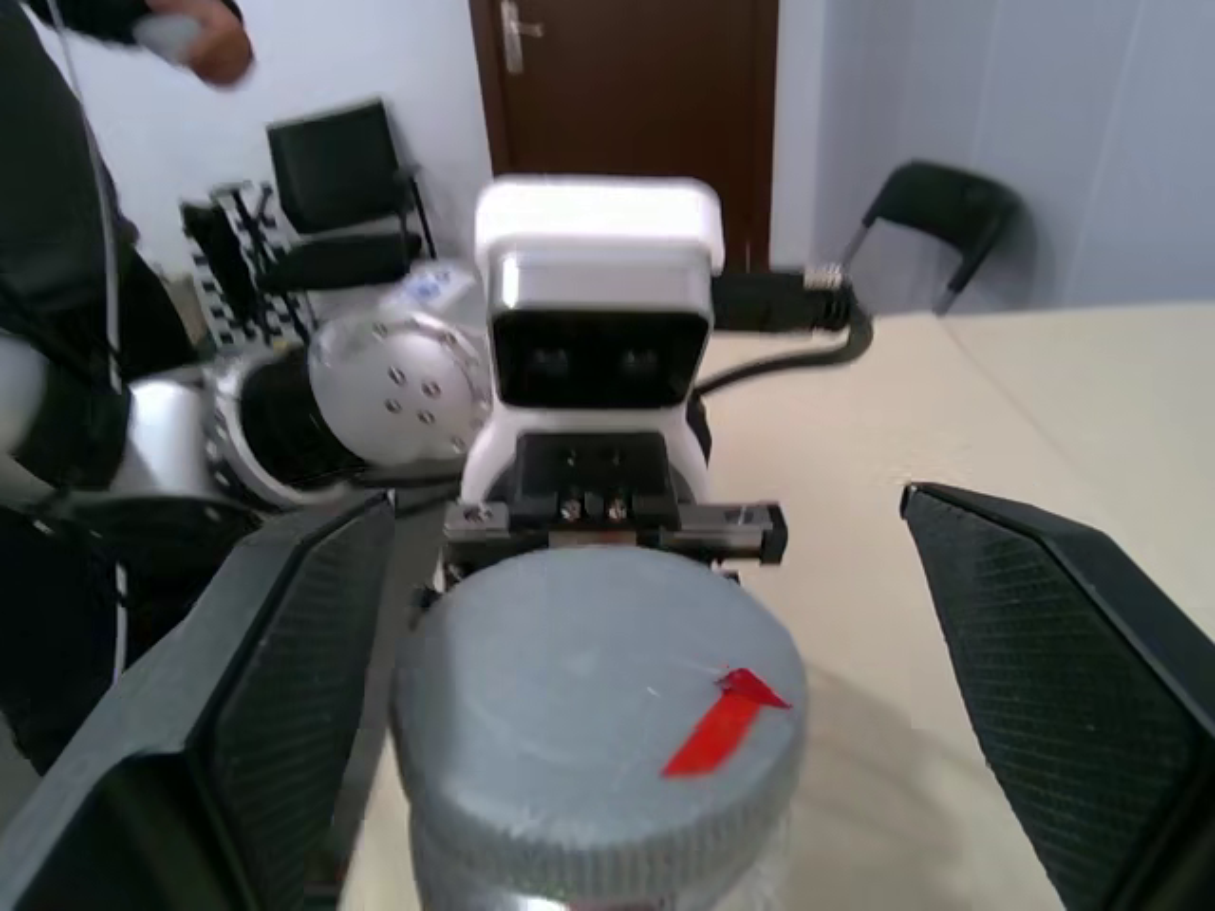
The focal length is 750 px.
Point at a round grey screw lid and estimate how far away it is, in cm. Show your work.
Pixel: (562, 672)
Endpoints: (393, 723), (805, 723)
Size in pixels = 805 − 393 = 412 px
True size ≈ 4.5 cm
Depth = focal length × true size / size in pixels = 750 × 4.5 / 412 = 8.2 cm
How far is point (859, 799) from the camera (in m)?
0.274
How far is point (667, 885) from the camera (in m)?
0.068
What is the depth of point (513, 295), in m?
0.126
